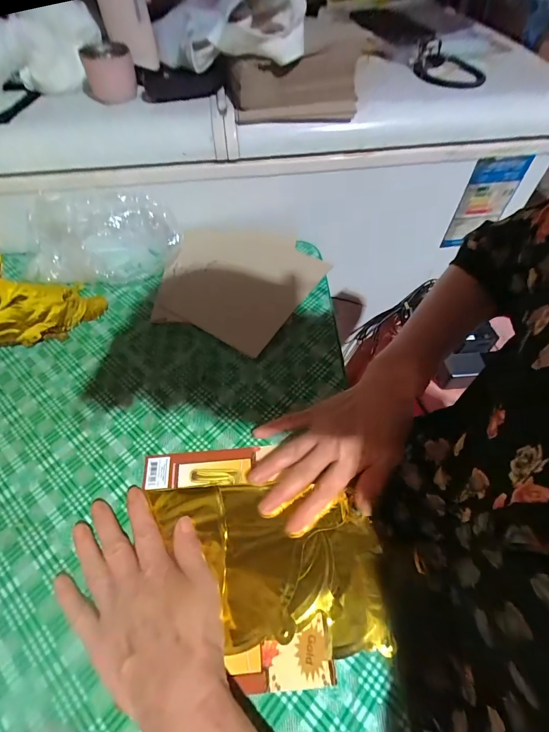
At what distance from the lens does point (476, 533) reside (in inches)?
9.30

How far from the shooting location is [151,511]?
31.4 cm

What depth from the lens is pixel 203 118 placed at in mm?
468

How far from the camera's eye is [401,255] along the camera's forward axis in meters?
0.689

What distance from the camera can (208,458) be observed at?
1.163 feet

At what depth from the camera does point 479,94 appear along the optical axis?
0.526 m

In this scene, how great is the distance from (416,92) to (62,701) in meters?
0.792

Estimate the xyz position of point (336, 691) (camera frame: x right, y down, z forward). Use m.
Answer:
(0.047, 0.245, 0.249)

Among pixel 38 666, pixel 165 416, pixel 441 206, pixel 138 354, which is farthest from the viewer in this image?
pixel 441 206

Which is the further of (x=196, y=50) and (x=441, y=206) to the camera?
(x=441, y=206)

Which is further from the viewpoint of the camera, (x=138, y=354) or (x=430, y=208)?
(x=430, y=208)

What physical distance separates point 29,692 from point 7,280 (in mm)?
506

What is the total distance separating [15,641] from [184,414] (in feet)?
0.750

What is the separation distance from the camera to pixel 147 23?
0.516 meters

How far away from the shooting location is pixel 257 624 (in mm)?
270

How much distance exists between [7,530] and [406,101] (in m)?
0.714

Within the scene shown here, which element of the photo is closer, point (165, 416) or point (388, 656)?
point (388, 656)

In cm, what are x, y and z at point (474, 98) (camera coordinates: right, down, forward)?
(30.3, -40.5, 52.6)

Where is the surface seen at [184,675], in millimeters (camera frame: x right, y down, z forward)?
(-60, 207, 221)

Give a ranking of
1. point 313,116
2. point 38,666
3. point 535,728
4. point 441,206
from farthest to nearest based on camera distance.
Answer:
point 441,206, point 313,116, point 38,666, point 535,728

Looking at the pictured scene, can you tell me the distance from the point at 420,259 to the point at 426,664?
25.22 inches

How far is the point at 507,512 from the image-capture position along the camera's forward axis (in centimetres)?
20.9

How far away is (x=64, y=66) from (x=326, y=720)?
837 mm
